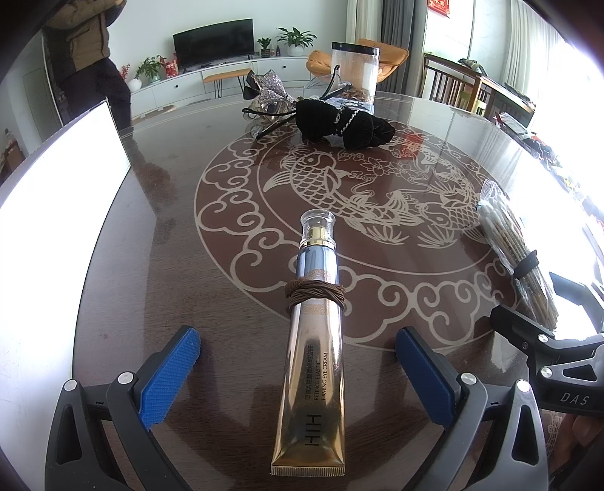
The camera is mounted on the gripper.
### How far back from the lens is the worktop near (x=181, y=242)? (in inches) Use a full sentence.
Relative to the camera, the worktop near (x=181, y=242) sits at a depth of 6.1 inches.

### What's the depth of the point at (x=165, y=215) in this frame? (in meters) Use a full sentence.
From the lens, the point at (x=165, y=215) is about 0.173 meters away.

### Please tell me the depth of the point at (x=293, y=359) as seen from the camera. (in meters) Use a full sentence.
The z-distance from the camera to the point at (x=293, y=359) is 0.083 meters.

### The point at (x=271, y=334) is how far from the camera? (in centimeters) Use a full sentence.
The camera is separated from the point at (x=271, y=334) by 11.8 centimeters.

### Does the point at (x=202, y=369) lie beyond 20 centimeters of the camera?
no

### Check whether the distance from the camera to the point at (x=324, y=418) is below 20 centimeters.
yes

